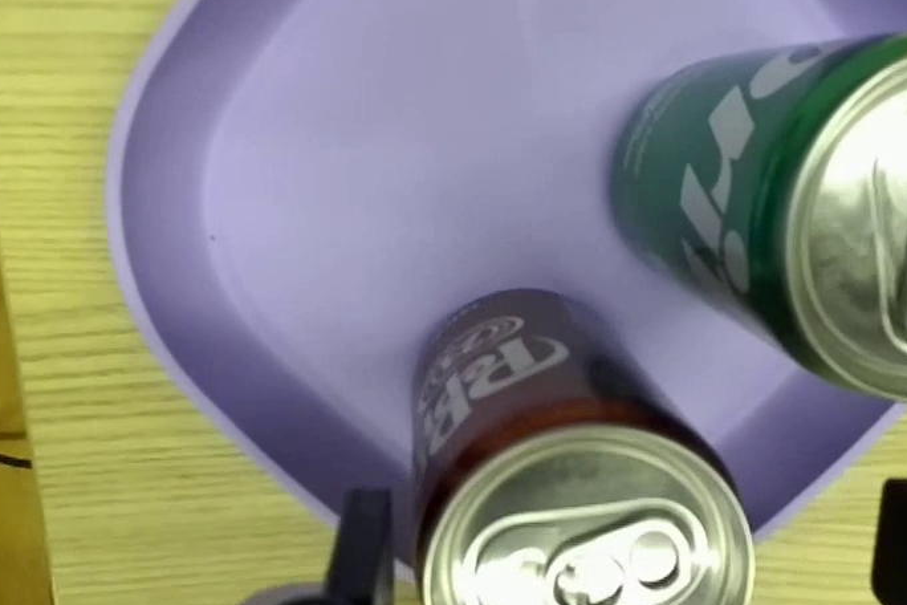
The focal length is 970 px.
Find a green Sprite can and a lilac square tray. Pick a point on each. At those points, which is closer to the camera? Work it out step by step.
Green Sprite can: pixel (874, 185), depth ≈ 13.9 cm
Lilac square tray: pixel (378, 101), depth ≈ 23.3 cm
Comparison: 13.9 < 23.3
Closer to the camera: green Sprite can
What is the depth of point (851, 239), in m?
0.14
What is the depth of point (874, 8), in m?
0.23
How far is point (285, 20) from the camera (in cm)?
22.5
